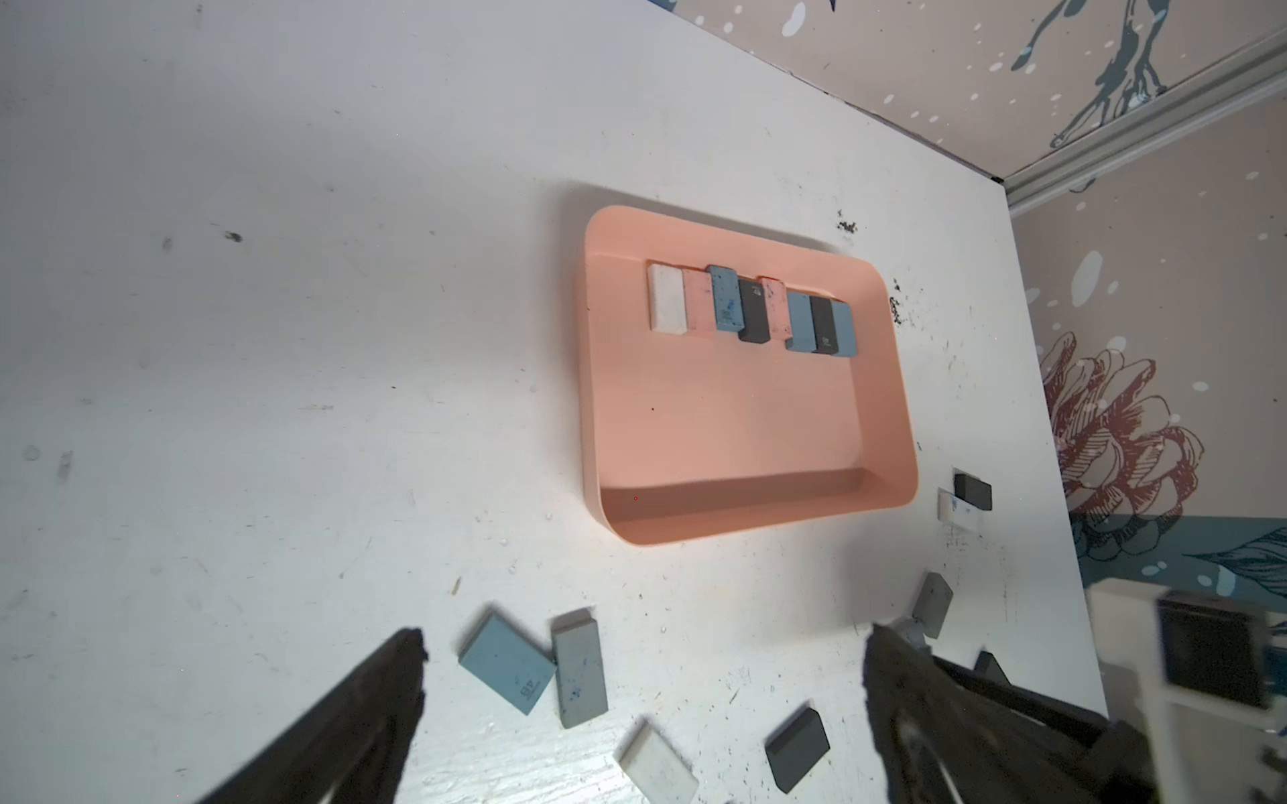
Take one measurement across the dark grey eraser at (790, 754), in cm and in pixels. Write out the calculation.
Real span ≈ 4.6 cm
Edges: (772, 773), (822, 724)
Span in the image = √((822 − 772)² + (773 − 724)²) = 70 px
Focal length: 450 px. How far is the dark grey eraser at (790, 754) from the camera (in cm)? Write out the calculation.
Depth = focal length × real span ÷ span in the image = 450 × 4.6 ÷ 70 = 29.6 cm
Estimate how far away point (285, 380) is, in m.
0.215
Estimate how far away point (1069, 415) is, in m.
0.591
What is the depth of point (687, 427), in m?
0.311
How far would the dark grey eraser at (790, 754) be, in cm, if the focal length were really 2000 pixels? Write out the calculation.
Depth = focal length × real span ÷ span in the image = 2000 × 4.6 ÷ 70 = 131.4 cm
